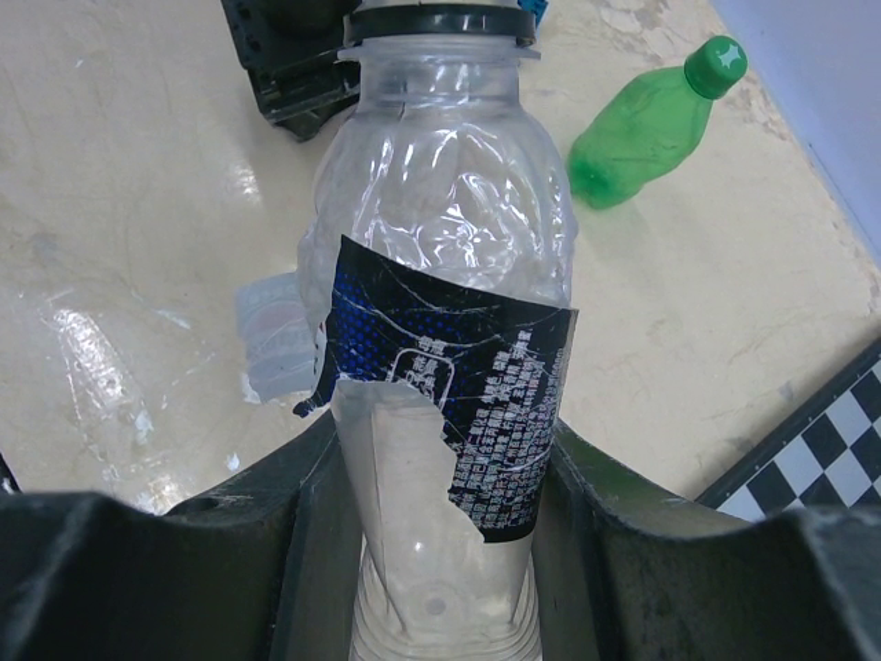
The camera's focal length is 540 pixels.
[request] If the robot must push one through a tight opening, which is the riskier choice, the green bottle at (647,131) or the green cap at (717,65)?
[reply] the green bottle
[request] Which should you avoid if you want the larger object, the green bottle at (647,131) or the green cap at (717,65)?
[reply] the green cap
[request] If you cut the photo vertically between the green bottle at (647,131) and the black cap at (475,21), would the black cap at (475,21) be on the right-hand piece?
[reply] no
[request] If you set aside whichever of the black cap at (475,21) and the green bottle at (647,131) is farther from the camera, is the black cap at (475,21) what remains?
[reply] yes
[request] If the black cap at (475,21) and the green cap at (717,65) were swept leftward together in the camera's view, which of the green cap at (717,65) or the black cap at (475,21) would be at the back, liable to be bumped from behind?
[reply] the green cap
